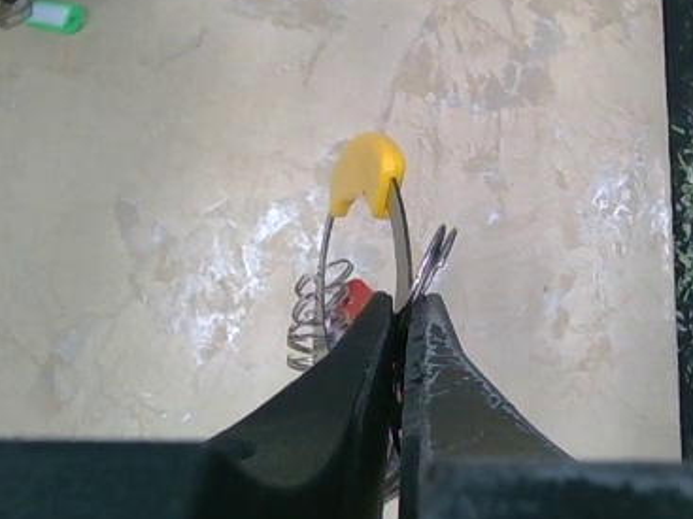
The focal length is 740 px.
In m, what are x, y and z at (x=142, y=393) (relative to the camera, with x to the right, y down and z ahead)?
(-0.111, 0.073, 0.430)

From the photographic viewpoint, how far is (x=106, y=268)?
45.6 cm

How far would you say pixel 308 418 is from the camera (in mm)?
88

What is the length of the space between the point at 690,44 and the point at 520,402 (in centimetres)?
26.5

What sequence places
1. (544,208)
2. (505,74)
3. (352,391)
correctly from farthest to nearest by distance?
(505,74) → (544,208) → (352,391)

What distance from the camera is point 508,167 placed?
0.445m

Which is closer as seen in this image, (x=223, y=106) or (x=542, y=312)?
(x=542, y=312)

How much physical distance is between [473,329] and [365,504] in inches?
13.13

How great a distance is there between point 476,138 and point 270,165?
13.0 cm

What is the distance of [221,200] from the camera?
0.460 m

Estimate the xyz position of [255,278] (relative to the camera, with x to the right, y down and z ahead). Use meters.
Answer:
(-0.052, 0.010, 0.443)

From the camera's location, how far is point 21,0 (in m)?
0.522

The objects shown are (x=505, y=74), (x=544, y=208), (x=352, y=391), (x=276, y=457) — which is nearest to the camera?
(x=276, y=457)

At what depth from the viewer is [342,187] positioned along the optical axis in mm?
208

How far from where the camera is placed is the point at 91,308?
44.9cm

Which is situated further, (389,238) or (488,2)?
(488,2)

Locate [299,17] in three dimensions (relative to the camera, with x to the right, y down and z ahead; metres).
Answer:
(-0.032, -0.164, 0.496)

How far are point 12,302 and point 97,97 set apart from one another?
5.45 inches

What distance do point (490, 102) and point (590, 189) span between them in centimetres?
8.5

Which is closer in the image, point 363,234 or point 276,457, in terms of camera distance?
point 276,457

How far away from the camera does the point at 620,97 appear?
17.75 inches

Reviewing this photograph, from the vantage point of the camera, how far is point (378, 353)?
112mm

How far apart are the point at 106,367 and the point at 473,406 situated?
14.90 inches
